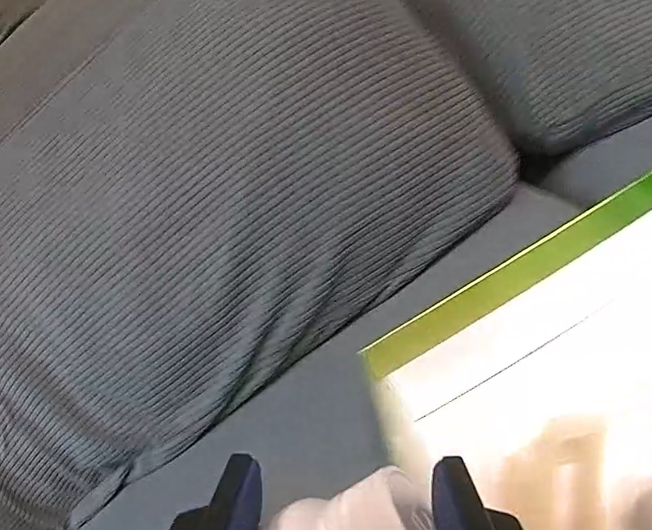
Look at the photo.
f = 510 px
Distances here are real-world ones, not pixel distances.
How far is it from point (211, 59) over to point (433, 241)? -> Approximately 0.24m.
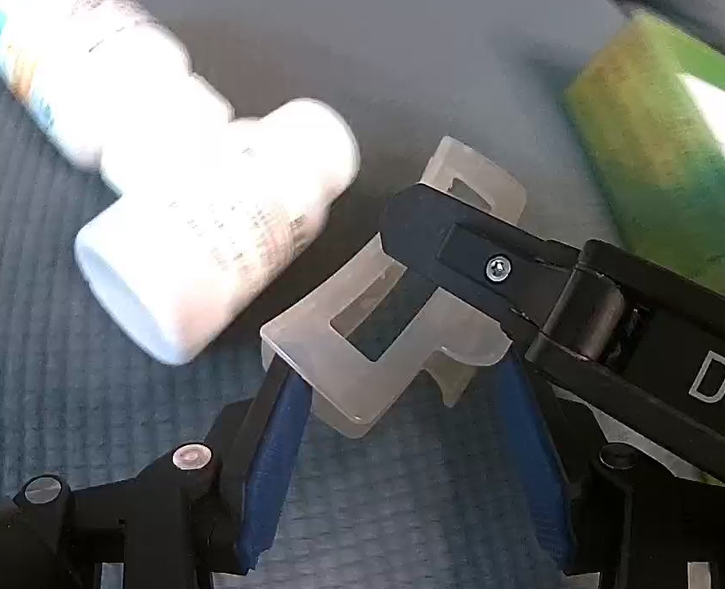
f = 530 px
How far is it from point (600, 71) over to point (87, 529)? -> Approximately 0.28m.
